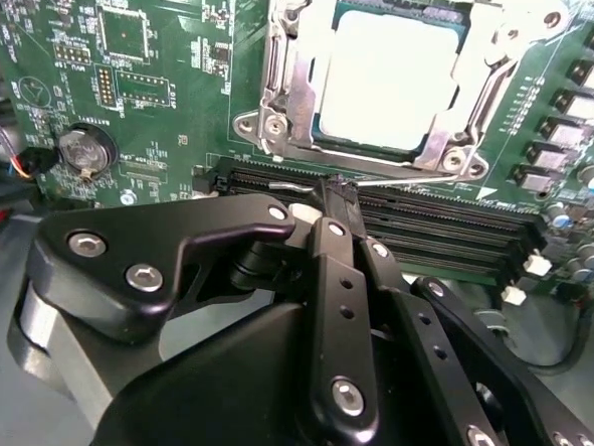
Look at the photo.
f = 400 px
At what distance from the camera does the spot at (360, 406) appear? -> The range from the camera to the spot at (360, 406) is 6 centimeters.
At what distance from the camera does the green board at (162, 87) appear? -> The range from the camera to the green board at (162, 87) is 15 centimeters.
At what distance from the camera does the cpu at (387, 78) appear? -> The range from the camera to the cpu at (387, 78) is 13 centimeters.
At what distance from the camera does the spot at (365, 250) appear? -> The range from the camera to the spot at (365, 250) is 12 centimeters.
